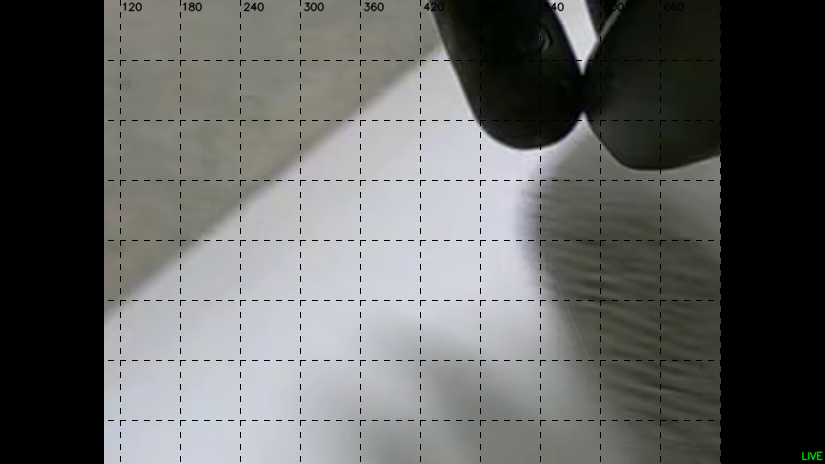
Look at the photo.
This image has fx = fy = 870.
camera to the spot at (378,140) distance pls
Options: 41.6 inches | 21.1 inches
21.1 inches
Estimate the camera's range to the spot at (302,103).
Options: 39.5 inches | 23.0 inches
23.0 inches
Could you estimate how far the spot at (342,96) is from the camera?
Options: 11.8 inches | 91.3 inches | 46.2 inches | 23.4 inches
23.4 inches
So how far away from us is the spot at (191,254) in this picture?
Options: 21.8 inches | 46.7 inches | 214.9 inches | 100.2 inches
21.8 inches
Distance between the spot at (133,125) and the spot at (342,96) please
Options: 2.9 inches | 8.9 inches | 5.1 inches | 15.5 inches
5.1 inches
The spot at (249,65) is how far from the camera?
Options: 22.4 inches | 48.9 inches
22.4 inches
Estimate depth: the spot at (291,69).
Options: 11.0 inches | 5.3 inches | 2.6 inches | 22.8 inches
22.8 inches
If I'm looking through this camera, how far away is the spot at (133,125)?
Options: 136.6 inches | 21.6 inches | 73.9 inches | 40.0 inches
21.6 inches
